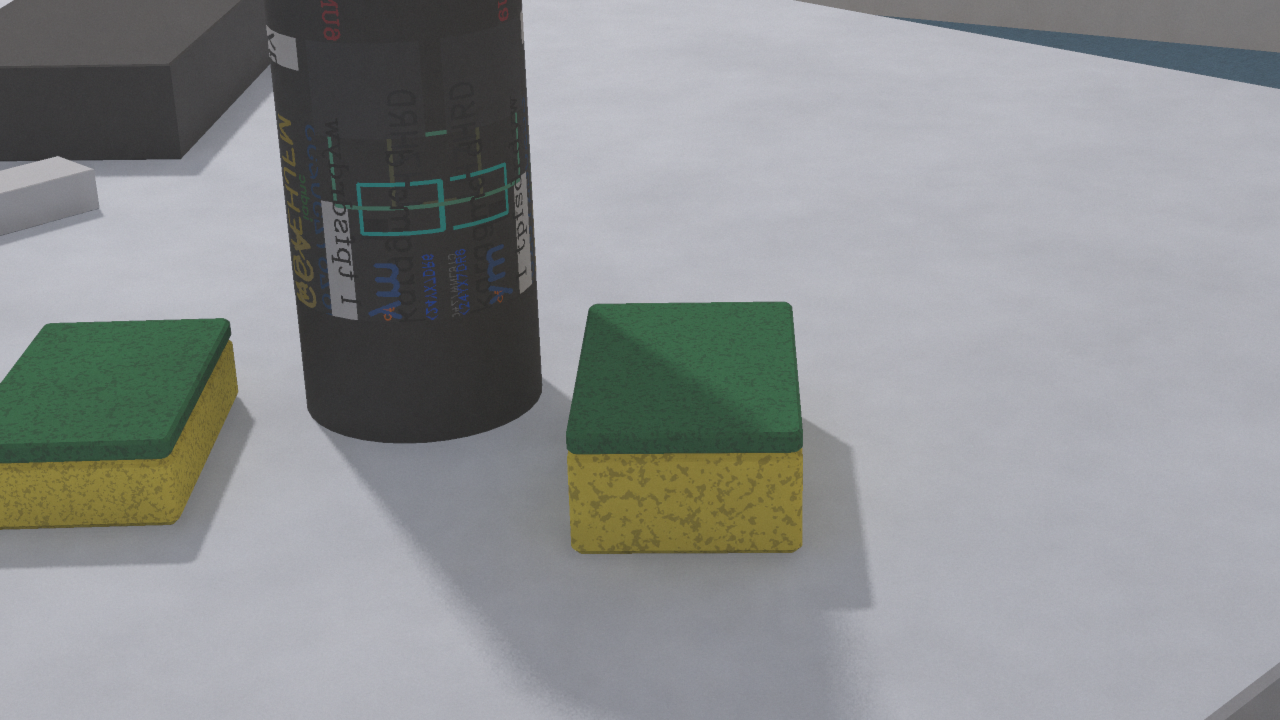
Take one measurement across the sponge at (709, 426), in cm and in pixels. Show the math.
True size ~ 6.2 cm
Edges: (567, 428), (802, 426)
Apparent size = sqrt((802 - 567)**2 + (428 - 426)**2) = 235 px
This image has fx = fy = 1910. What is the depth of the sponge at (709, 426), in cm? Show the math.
Depth = focal length * true size / apparent size = 1910 * 6.2 / 235 = 50.4 cm
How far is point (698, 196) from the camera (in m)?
0.799
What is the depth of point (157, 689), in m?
0.461
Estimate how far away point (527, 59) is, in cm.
102.4
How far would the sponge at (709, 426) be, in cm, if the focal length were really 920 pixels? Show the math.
Depth = focal length * true size / apparent size = 920 * 6.2 / 235 = 24.3 cm
